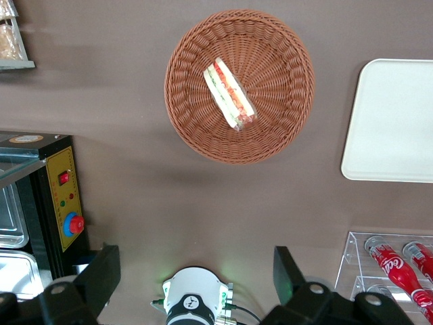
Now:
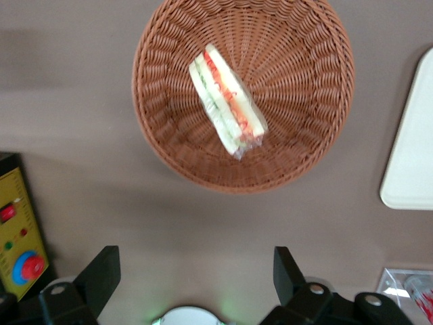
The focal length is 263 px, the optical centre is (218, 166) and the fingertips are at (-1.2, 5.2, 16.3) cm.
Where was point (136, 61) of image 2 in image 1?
[168, 67]
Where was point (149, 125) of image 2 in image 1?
[174, 113]
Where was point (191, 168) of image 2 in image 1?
[203, 145]
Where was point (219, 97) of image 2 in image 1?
[224, 91]
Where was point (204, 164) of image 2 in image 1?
[212, 143]
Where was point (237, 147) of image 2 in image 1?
[236, 123]
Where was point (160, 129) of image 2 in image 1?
[181, 116]
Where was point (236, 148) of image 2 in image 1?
[236, 124]
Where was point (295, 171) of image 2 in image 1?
[277, 147]
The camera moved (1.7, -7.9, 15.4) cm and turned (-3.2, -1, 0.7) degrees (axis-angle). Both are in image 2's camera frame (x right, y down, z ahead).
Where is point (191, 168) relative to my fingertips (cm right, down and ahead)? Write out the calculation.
In image 1: (203, 145)
Lens distortion: small
Without the rotation = (203, 145) rotated by (3.2, 1, -0.7) degrees = (207, 130)
Disparity in y = 130 − 168 = -38 px
Pixels from centre = 130 − 166 = -36 px
Depth = (focal length × move down − pixels from centre × move ahead) ÷ disparity = (263 × (-7.9) − (-36) × 15.4) ÷ (-38) = (-2077.7 − (-554.4)) ÷ (-38) = -1523.3 ÷ (-38) = 40.1 cm
Right of the camera = (x − centre x) × depth ÷ focal length = (191 − 218) × 40.1 ÷ 263 = -4.1 cm
Down from the camera = (y − centre y) × depth ÷ focal length = (168 − 166) × 40.1 ÷ 263 = 0.3 cm
From the fingertips = (right, down, depth) − fingertips = (-4.1, 0.3, 40.1) − (-1.2, 5.2, 16.3) = (-2.9, -4.9, 23.8) cm
Between the fingers? no
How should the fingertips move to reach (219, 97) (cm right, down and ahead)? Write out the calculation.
In image 1: (224, 91)
Lens distortion: small
Without the rotation = (224, 91) rotated by (3.2, 1, -0.7) degrees = (228, 75)
Disparity in y = 75 − 97 = -22 px
Pixels from centre = 75 − 166 = -91 px
Depth = (focal length × move down − pixels from centre × move ahead) ÷ disparity = (263 × (-7.9) − (-91) × 15.4) ÷ (-22) = (-2077.7 − (-1401.4)) ÷ (-22) = -676.3 ÷ (-22) = 30.7 cm
Right of the camera = (x − centre x) × depth ÷ focal length = (219 − 218) × 30.7 ÷ 263 = 0.1 cm
Down from the camera = (y − centre y) × depth ÷ focal length = (97 − 166) × 30.7 ÷ 263 = -8.1 cm
From the fingertips = (right, down, depth) − fingertips = (0.1, -8.1, 30.7) − (-1.2, 5.2, 16.3) = (1.3, -13.3, 14.4) cm
Between the fingers? no
